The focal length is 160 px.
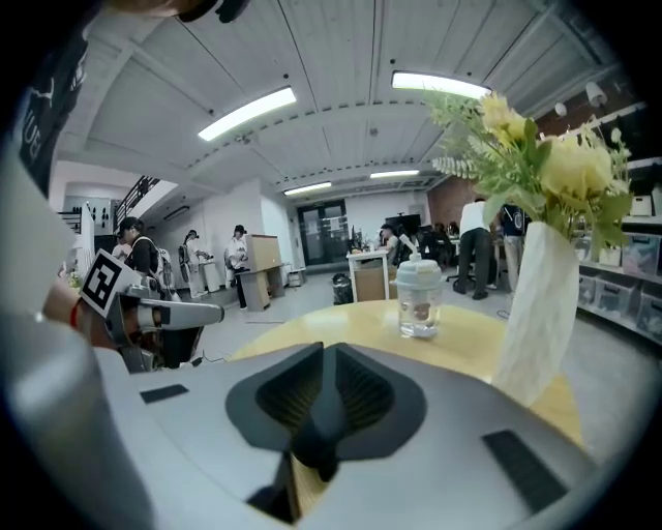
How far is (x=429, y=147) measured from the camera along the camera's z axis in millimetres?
2845

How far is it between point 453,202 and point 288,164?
4.602 metres

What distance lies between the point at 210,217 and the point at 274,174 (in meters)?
2.160

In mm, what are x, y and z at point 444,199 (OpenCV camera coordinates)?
(3510, -2102, 4107)

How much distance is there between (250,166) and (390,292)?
382.9 cm

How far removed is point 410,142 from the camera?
8.894 ft

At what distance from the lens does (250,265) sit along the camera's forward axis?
2.517 meters

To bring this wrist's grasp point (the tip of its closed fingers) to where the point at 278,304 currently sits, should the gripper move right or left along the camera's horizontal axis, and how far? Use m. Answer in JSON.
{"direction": "left", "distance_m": 1.080}

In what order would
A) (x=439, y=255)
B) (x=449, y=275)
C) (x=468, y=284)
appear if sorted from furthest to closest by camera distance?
(x=439, y=255) → (x=449, y=275) → (x=468, y=284)

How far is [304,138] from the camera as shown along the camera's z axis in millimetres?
2367

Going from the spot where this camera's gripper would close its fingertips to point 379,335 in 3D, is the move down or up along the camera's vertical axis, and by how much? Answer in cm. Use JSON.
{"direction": "down", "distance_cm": 11.2}

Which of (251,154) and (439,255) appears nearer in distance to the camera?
(251,154)

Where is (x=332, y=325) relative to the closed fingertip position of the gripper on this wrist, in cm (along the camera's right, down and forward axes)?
(0.5, 11.6, 31.5)

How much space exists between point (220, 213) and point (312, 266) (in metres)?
3.349

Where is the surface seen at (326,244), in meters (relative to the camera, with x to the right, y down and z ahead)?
(-0.242, -0.716, 5.317)

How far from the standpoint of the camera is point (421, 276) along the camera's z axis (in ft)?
0.855

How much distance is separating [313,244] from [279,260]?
2.149 m

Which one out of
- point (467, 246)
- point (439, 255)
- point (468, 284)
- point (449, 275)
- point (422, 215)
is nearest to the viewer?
point (467, 246)

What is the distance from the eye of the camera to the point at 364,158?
342.4 centimetres

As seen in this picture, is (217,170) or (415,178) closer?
(217,170)

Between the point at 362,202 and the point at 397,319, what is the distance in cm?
525.1

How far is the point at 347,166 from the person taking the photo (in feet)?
12.257

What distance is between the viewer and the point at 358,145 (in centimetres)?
282.0

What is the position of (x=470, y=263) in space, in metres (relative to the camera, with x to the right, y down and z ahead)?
(2.051, -0.032, 1.897)

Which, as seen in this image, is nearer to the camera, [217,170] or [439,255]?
[217,170]

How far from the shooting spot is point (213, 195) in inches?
137.25

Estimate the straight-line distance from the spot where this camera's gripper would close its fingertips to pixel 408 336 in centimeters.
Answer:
28.1
